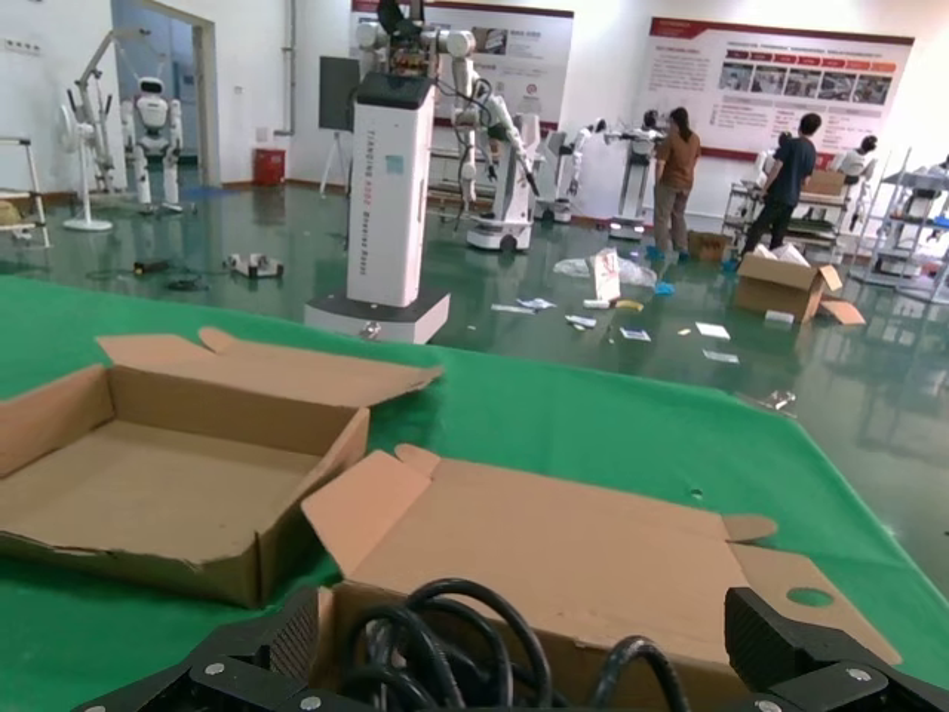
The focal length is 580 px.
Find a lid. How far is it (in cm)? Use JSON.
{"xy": [592, 551], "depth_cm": 37.7}
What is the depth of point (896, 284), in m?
5.60
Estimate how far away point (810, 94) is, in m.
5.92
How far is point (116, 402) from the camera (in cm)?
52.1
